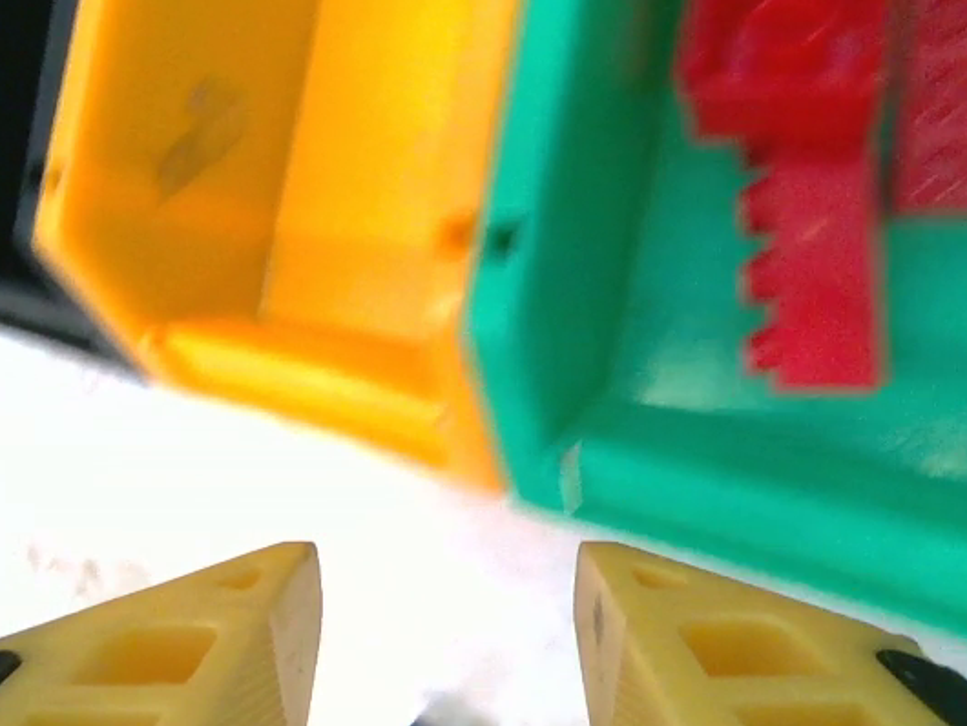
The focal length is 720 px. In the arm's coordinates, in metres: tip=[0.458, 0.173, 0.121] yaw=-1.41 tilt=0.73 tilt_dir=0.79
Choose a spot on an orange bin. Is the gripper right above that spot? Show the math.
Orange bin: pixel (287, 62)
Going straight down, the gripper lands at: (596, 505)
Offset right in the image: about -0.103 m
Offset up in the image: about 0.131 m
Image right, in the arm's axes = (cos(yaw), sin(yaw)) = (cos(-1.41), sin(-1.41)) = (0.160, -0.987)
Image up, in the arm's axes = (-sin(yaw), cos(yaw)) = (0.987, 0.160)
Move = offset right * image right + offset up * image up = -0.103 * (0.160, -0.987) + 0.131 * (0.987, 0.160) = (0.113, 0.123) m
Target = tip + move = (0.458, 0.173) + (0.113, 0.123) = (0.571, 0.296) m
Length of the move = sqrt(0.113^2 + 0.123^2) = 0.167 m
Lined up (within 0.02 m)? 0.167 >= 0.02, so no
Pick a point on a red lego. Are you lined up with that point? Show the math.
Red lego: pixel (781, 44)
Going straight down, the gripper lands at: (596, 505)
Offset right in the image: about 0.042 m
Offset up in the image: about 0.085 m
Image right, in the arm's axes = (cos(yaw), sin(yaw)) = (cos(-1.41), sin(-1.41)) = (0.160, -0.987)
Image up, in the arm's axes = (-sin(yaw), cos(yaw)) = (0.987, 0.160)
Move = offset right * image right + offset up * image up = 0.042 * (0.160, -0.987) + 0.085 * (0.987, 0.160) = (0.091, -0.028) m
Target = tip + move = (0.458, 0.173) + (0.091, -0.028) = (0.549, 0.145) m
Length of the move = sqrt(0.091^2 + (-0.028)^2) = 0.095 m
Lined up (within 0.02 m)? 0.095 >= 0.02, so no
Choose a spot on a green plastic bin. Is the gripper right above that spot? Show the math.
Green plastic bin: pixel (883, 498)
Going straight down, the gripper lands at: (596, 505)
Offset right in the image: about 0.053 m
Offset up in the image: about 0.004 m
Image right, in the arm's axes = (cos(yaw), sin(yaw)) = (cos(-1.41), sin(-1.41)) = (0.160, -0.987)
Image up, in the arm's axes = (-sin(yaw), cos(yaw)) = (0.987, 0.160)
Move = offset right * image right + offset up * image up = 0.053 * (0.160, -0.987) + 0.004 * (0.987, 0.160) = (0.012, -0.052) m
Target = tip + move = (0.458, 0.173) + (0.012, -0.052) = (0.470, 0.121) m
Length of the move = sqrt(0.012^2 + (-0.052)^2) = 0.053 m
Lined up (within 0.02 m)? 0.053 >= 0.02, so no
